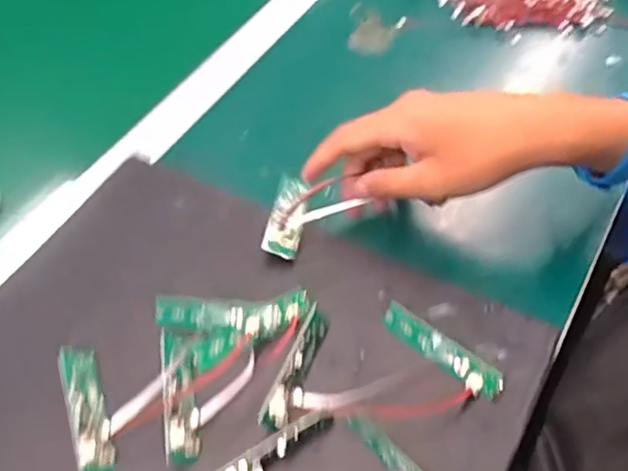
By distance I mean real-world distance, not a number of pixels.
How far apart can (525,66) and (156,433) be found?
465 mm

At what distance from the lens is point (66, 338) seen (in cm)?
39.7

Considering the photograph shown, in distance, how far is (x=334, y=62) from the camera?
22.58 inches

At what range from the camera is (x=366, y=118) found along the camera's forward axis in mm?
375

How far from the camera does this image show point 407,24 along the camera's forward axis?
1.942 ft

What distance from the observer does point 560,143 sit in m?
0.351

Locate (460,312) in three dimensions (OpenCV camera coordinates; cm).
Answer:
(9.8, 5.2, 38.7)

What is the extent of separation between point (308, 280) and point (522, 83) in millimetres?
315

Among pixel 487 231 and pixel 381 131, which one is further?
pixel 487 231

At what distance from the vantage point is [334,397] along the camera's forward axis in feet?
1.103

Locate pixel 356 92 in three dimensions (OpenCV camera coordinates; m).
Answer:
(0.040, -0.130, 0.557)

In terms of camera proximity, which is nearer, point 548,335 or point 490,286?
point 548,335

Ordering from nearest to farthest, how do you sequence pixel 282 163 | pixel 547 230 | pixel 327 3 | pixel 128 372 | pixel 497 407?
pixel 497 407 → pixel 128 372 → pixel 547 230 → pixel 282 163 → pixel 327 3

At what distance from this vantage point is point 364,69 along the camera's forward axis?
1.876ft

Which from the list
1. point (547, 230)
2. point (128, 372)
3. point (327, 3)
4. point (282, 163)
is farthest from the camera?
point (327, 3)

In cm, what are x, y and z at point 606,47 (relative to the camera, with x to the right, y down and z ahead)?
(27.2, -17.3, 56.5)

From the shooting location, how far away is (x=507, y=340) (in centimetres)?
37.1

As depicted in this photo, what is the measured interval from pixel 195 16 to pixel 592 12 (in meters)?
1.008

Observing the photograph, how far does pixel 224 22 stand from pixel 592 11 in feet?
3.551

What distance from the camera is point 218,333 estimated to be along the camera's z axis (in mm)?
373

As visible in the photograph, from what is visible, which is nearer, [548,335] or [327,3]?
[548,335]

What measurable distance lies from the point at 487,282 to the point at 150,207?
0.258m

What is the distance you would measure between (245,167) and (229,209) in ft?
0.158
